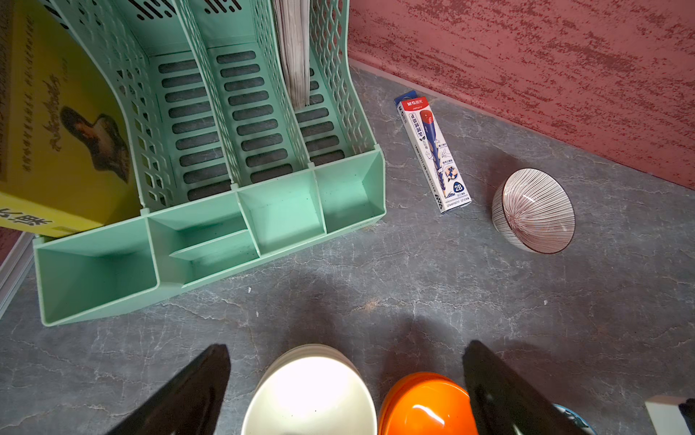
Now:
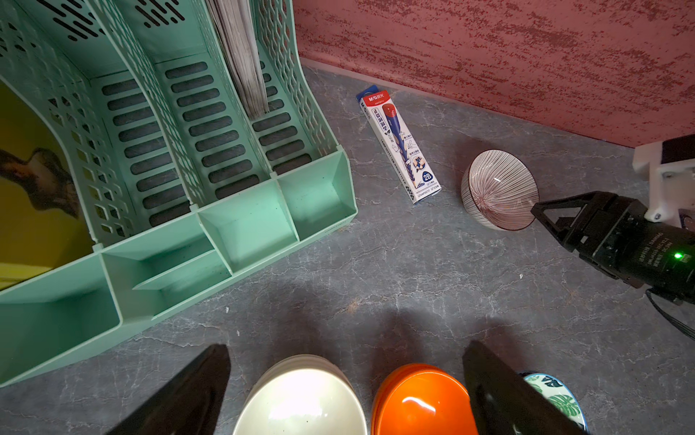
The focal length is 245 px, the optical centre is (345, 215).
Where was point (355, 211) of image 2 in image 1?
[383, 212]
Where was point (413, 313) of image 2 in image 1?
[429, 322]
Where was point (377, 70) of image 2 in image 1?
[417, 76]
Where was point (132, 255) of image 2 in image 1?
[171, 224]
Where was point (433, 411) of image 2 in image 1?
[442, 424]
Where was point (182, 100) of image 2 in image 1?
[229, 85]
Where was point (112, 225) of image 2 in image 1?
[156, 193]
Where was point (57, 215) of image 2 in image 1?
[111, 177]
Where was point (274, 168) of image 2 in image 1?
[310, 159]
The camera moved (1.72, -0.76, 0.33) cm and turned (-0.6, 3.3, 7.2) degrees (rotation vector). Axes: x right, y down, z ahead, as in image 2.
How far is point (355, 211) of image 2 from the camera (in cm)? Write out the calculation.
In image 1: (383, 212)
Lens distortion: small
With the camera's turn undone = (383, 212) rotated by (0.6, -3.3, -7.2) degrees = (368, 206)
Shift in x = 368 - 355 = 13 px
Pixels from centre = 368 - 345 = 23 px
Depth = (focal length * move right - pixels from centre * move ahead) / shift = (245 * 1.72 - 23 * 0.33) / 13 = (421.4 - 7.59) / 13 = 413.81 / 13 = 31.8 cm
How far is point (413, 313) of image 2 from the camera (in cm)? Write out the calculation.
In image 1: (429, 322)
Lens distortion: small
With the camera's turn undone = (429, 322) rotated by (0.6, -3.3, -7.2) degrees = (425, 307)
Shift in x = 425 - 413 = 12 px
Pixels from centre = 425 - 345 = 80 px
Depth = (focal length * move right - pixels from centre * move ahead) / shift = (245 * 1.72 - 80 * 0.33) / 12 = (421.4 - 26.4) / 12 = 395 / 12 = 32.9 cm
